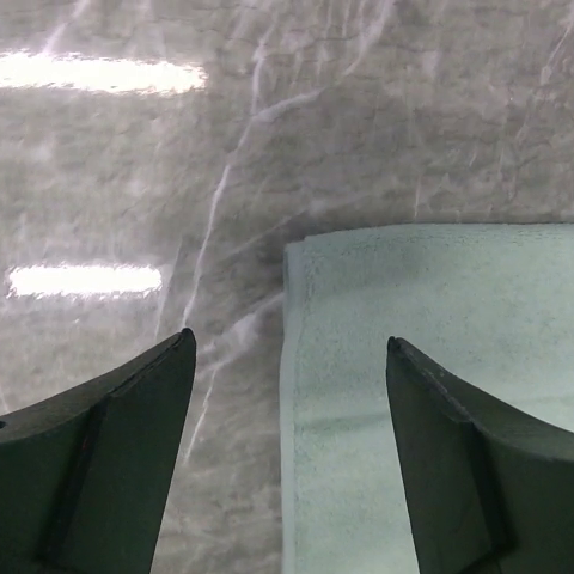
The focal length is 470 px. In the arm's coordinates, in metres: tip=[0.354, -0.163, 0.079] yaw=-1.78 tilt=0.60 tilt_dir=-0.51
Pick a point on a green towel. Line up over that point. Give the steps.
Green towel: at (566, 319)
Spot straight below the gripper: (266, 283)
Error right in the image: about 0.159 m
Error up in the image: about -0.028 m
Image right, in the arm's axes = (cos(yaw), sin(yaw)) = (cos(-1.78), sin(-1.78)) = (-0.208, -0.978)
Image up, in the arm's axes = (-sin(yaw), cos(yaw)) = (0.978, -0.208)
Move = error right * image right + error up * image up = 0.159 * (-0.208, -0.978) + (-0.028) * (0.978, -0.208) = (-0.060, -0.150) m
Target = tip + move = (0.354, -0.163) + (-0.060, -0.150) = (0.294, -0.313) m
Length of the move = sqrt((-0.060)^2 + (-0.150)^2) = 0.162 m
Already lined up (within 0.02 m)? 0.162 >= 0.02, so no
